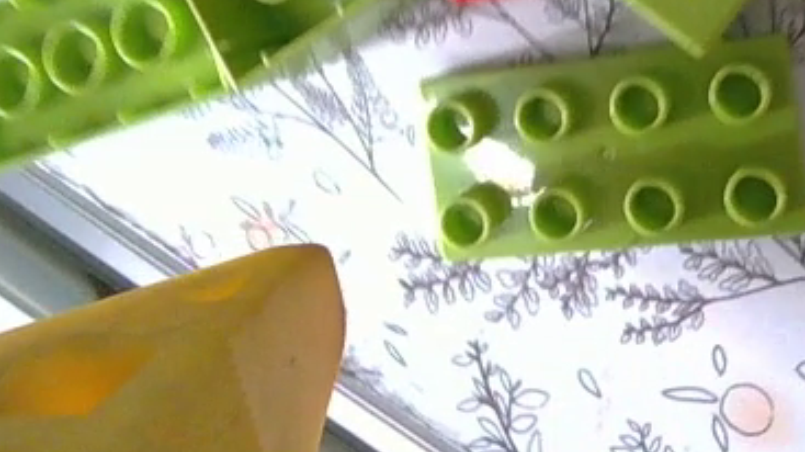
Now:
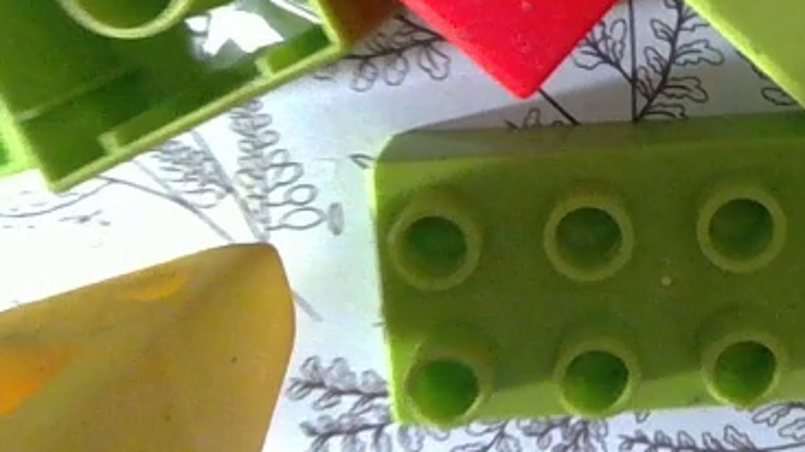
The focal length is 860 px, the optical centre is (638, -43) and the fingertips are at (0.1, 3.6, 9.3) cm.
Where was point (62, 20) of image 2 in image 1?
out of view
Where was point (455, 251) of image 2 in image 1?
[462, 131]
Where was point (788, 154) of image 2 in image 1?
[669, 56]
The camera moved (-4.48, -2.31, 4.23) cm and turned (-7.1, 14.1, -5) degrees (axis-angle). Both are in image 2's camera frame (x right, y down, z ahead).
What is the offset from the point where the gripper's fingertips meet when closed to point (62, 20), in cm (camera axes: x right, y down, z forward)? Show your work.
Same point in image 1: out of view, so can't triangulate
Depth by eye ≈ 8.5 cm
Right of the camera = (x - centre x) × depth / focal length = (62 - 638) × 8.5 / 860 = -5.7 cm
Down from the camera = (y - centre y) × depth / focal length = (20 - (-43)) × 8.5 / 860 = 0.6 cm
Offset = (right, down, depth) - fingertips = (-5.7, 0.6, 8.5) - (0.1, 3.6, 9.3) = (-5.8, -3.0, -0.8) cm
Would closing now pinch that exact spot? no
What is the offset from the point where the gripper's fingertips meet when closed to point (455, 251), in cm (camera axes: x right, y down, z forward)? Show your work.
Same point in image 1: (462, 131)
Lens distortion: small
With the camera's turn undone = (462, 131) rotated by (7.1, -14.1, 5) degrees = (219, 5)
Disparity in y = 5 - 251 = -246 px
Pixels from centre = 5 - (-43) = 48 px
Depth = (focal length × move down - pixels from centre × move ahead) / disparity = (860 × (-2.31) - 48 × 4.23) / (-246) = (-1986.6 - 203.04) / (-246) = -2189.64 / (-246) = 8.9 cm
Right of the camera = (x - centre x) × depth / focal length = (455 - 638) × 8.9 / 860 = -1.9 cm
Down from the camera = (y - centre y) × depth / focal length = (251 - (-43)) × 8.9 / 860 = 3.0 cm
Offset = (right, down, depth) - fingertips = (-1.9, 3.0, 8.9) - (0.1, 3.6, 9.3) = (-2.0, -0.6, -0.4) cm
Would closing now pinch that exact spot? maybe
